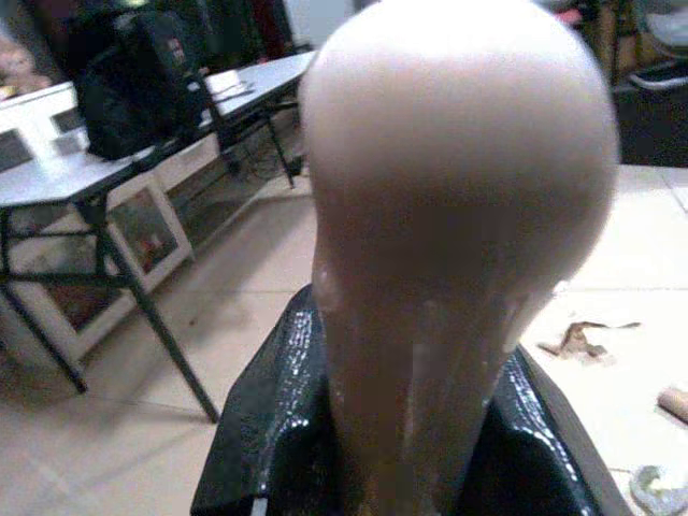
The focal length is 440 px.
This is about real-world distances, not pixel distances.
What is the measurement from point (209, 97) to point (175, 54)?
4.08 inches

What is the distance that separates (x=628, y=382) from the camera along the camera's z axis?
90.6 cm

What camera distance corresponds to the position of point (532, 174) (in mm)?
56

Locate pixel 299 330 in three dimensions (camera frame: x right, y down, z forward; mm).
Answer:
(-7, 11, 69)

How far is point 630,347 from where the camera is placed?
972 mm

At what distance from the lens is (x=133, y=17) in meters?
0.82

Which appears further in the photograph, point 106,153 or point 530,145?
point 106,153

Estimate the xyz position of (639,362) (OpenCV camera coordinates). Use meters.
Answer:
(0.628, 0.222, 0.936)

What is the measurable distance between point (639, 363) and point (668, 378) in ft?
0.18

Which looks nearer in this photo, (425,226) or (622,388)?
(425,226)

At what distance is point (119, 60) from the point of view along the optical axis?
85.9 cm

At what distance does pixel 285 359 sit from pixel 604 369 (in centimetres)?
107.1

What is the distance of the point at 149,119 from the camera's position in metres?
0.92

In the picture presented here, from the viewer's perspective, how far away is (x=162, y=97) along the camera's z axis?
0.89 meters

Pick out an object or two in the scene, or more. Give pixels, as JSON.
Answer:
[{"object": "broom handle", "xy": [452, 216]}]

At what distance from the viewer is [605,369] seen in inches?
37.16

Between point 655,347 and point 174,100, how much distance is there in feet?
3.77
